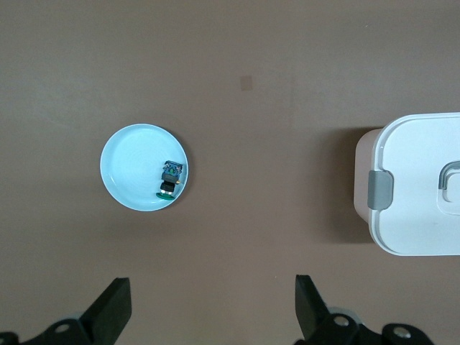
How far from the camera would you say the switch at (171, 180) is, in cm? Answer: 57.2 centimetres
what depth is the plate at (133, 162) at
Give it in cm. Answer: 59.4 centimetres
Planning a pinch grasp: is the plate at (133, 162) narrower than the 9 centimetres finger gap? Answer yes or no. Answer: no
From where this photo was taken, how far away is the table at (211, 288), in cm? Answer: 64.0 centimetres
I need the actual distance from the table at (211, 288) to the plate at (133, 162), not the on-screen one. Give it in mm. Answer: 335 millimetres
